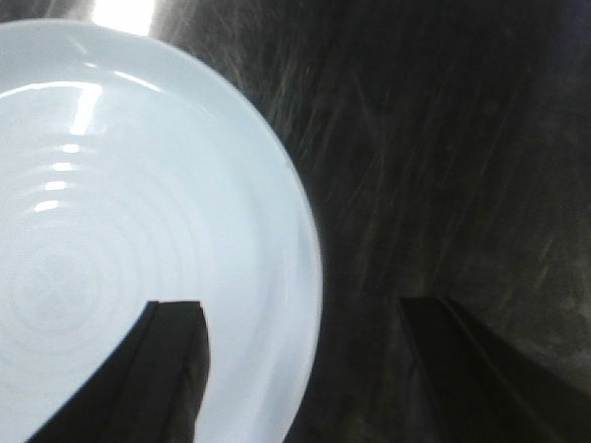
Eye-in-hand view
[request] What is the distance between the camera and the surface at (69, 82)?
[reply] Approximately 18.8 cm.
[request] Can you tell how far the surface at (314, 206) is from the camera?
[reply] Approximately 18.6 cm.
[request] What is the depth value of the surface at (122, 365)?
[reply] Approximately 8.7 cm.
